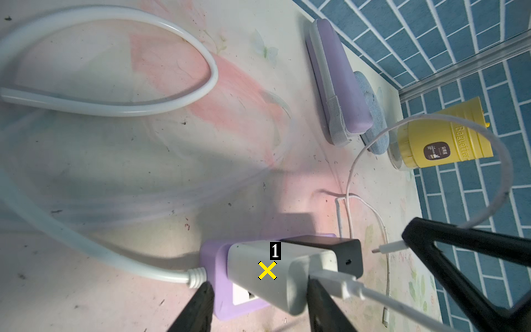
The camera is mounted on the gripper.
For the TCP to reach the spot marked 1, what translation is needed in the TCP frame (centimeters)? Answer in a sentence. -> Your fingertips get to the spot marked 1 if you move the hand 0.4 cm right, 0.1 cm up and 0.7 cm forward.
